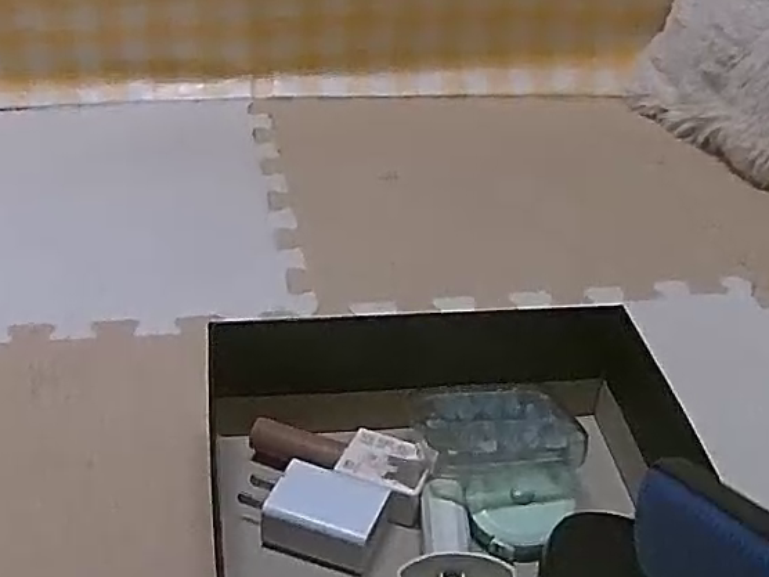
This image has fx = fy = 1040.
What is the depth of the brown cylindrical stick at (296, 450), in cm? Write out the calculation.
Actual size ≈ 4.2 cm
Endpoints: (247, 436), (335, 462)
Apparent size = √((335 - 247)² + (462 - 436)²) = 92 px
Depth = focal length × actual size / apparent size = 1040 × 4.2 / 92 = 47.5 cm
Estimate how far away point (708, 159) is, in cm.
76.0
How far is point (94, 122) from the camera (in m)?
0.785
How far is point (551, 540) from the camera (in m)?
0.401
